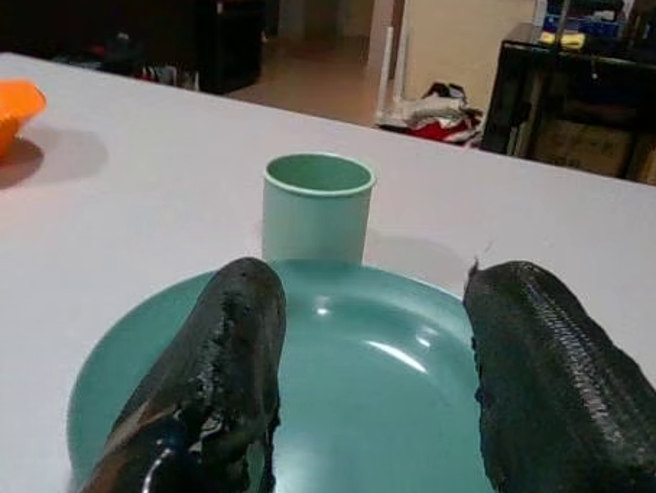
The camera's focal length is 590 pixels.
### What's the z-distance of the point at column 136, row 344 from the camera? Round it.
0.32 m

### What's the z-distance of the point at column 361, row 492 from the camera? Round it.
0.27 m

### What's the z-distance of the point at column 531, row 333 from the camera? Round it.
0.07 m

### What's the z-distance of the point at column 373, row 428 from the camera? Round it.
0.31 m

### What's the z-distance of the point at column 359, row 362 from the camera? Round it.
0.35 m

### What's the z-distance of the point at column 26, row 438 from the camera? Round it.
0.29 m

